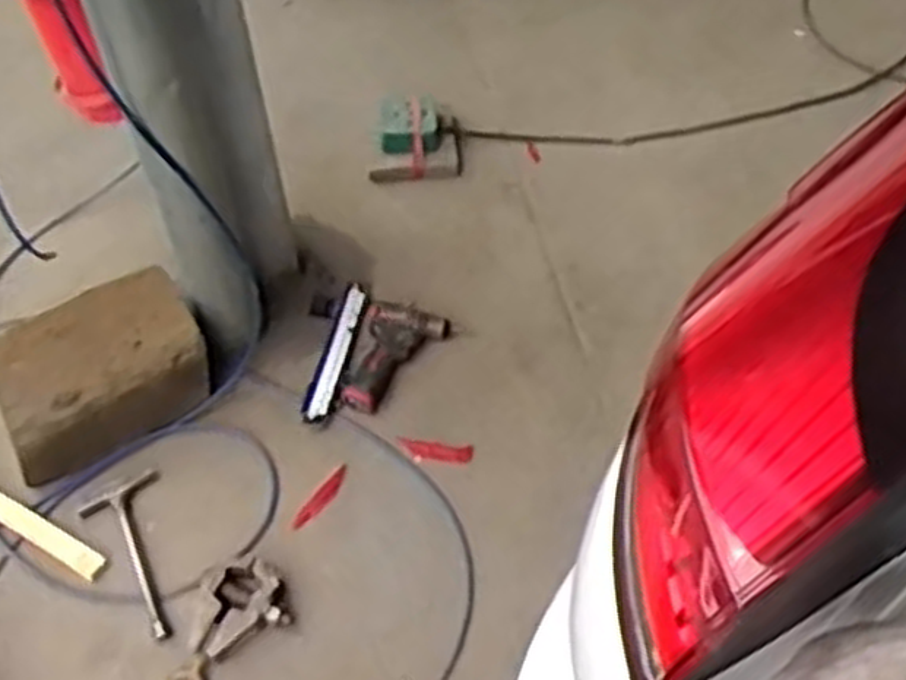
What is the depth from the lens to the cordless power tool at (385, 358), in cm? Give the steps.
Edges: (410, 305), (371, 414)
Real size across the line of sight ≈ 19.6 cm
Size in pixels = √((410 - 371)² + (414 - 305)²) = 116 px
Focal length ≈ 1030 px
Distance from the camera = focal length · real size / size in pixels = 1030 · 19.6 / 116 = 174.0 cm
